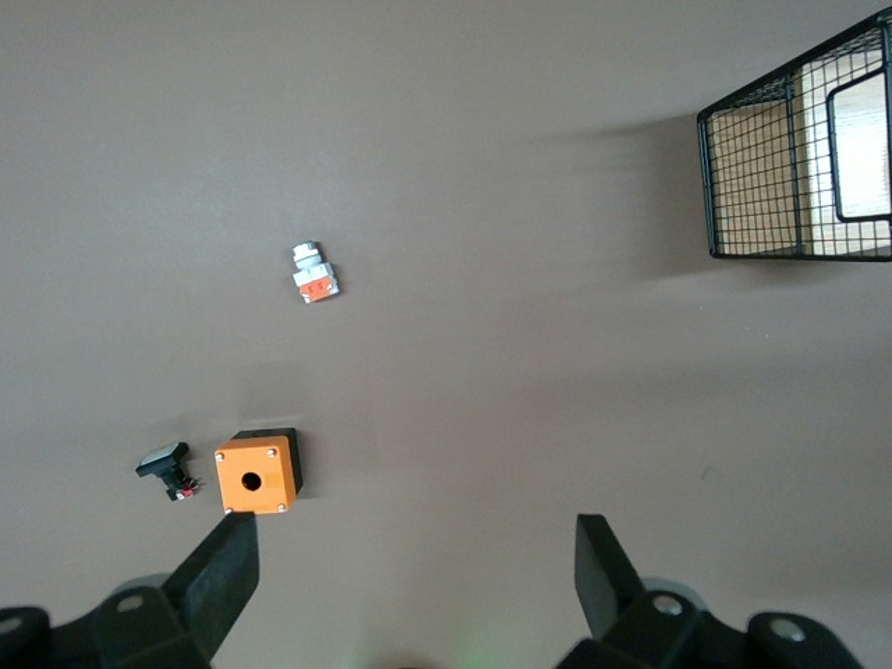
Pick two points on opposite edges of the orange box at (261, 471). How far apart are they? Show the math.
Real size ~ 8.8 cm
Edges: (218, 475), (300, 468)
Size in pixels = sqrt((300 - 218)**2 + (475 - 468)**2) = 82 px
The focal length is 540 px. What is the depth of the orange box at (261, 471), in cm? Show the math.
Distance = focal length * real size / size in pixels = 540 * 8.8 / 82 = 58.0 cm
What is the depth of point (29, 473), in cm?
64.9
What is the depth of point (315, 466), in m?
0.647
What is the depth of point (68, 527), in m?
0.661
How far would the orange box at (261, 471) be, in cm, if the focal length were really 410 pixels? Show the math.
Distance = focal length * real size / size in pixels = 410 * 8.8 / 82 = 44.0 cm
